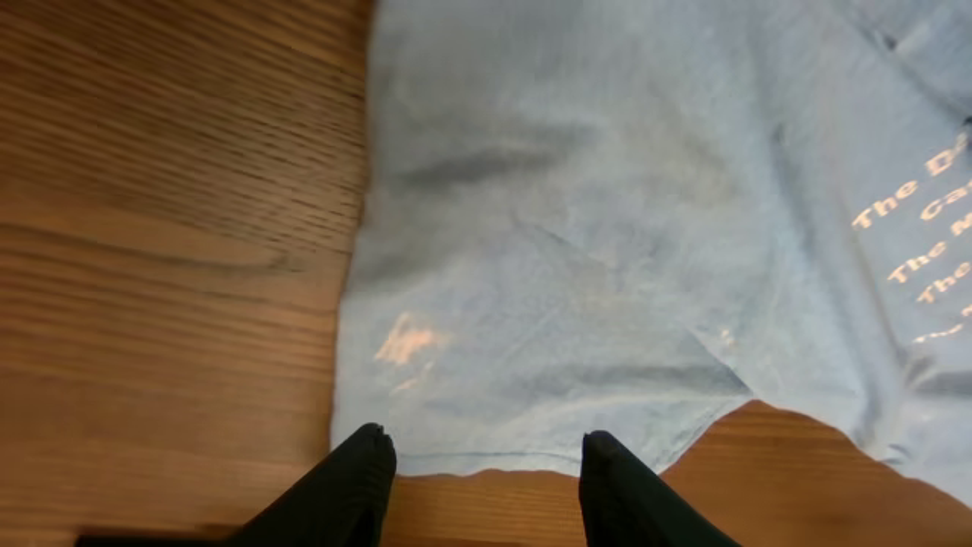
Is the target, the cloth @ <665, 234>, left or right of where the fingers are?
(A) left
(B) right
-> B
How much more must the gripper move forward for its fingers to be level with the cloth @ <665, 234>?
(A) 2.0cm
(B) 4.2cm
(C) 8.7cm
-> C
